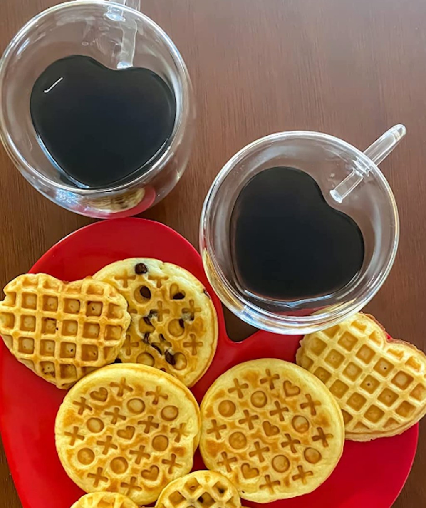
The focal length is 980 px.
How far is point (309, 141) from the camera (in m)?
0.540
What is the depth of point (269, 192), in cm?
53.9
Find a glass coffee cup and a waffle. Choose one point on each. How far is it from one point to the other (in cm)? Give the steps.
Glass coffee cup: at (338, 191), depth ~ 53.6 cm
Waffle: at (128, 431), depth ~ 54.4 cm
Gap in the image plane ~ 17.6 cm
Depth gap = 54.4 - 53.6 = 0.8 cm
Straight-line distance = sqrt(gap in the image plane**2 + depth gap**2) = sqrt(17.6**2 + 0.8**2) = 17.6 cm
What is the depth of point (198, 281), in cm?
55.2
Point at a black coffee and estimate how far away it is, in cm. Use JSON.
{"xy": [101, 117], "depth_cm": 52.2}
